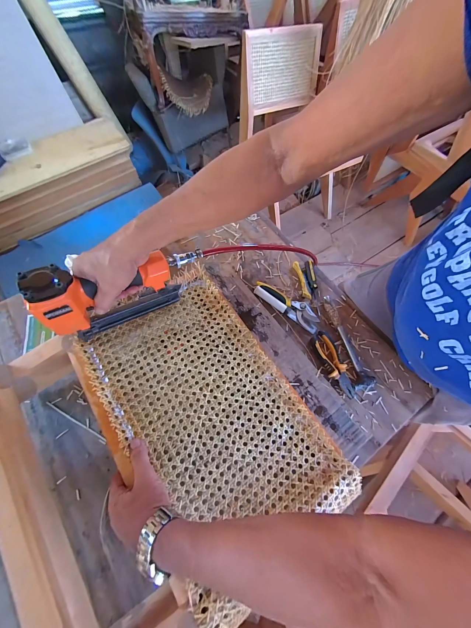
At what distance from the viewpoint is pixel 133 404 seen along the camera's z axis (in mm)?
409

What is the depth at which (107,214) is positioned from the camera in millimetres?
1644

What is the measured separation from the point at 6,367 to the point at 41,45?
1.808 meters

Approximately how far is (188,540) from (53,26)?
6.900ft

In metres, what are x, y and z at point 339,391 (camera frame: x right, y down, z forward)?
(0.238, 0.178, 0.544)

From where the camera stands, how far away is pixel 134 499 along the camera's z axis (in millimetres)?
315

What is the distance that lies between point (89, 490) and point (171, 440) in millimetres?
242

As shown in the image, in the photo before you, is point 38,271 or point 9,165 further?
point 9,165

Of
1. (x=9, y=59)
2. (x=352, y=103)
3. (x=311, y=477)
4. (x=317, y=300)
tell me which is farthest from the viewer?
(x=9, y=59)

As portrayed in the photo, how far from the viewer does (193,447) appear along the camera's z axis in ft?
1.290

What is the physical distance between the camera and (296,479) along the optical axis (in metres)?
0.385

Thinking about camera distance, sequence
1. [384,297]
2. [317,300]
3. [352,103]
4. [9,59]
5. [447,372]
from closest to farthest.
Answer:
[352,103] < [447,372] < [384,297] < [317,300] < [9,59]

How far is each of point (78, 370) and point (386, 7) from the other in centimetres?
179.8

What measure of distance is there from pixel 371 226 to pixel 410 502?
66.43 inches

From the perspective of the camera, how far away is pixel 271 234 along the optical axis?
72.9 centimetres

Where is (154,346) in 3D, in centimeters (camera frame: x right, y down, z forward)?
(-15.7, 6.4, 45.6)

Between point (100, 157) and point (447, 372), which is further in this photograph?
point (100, 157)

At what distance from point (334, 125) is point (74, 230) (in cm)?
183.9

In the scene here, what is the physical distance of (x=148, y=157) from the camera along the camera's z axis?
6.248 ft

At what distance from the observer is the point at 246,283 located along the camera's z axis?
65.9 centimetres

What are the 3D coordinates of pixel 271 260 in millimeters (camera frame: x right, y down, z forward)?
(105, -157, 697)

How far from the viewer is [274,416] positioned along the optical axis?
1.397ft

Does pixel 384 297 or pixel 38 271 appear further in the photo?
pixel 384 297
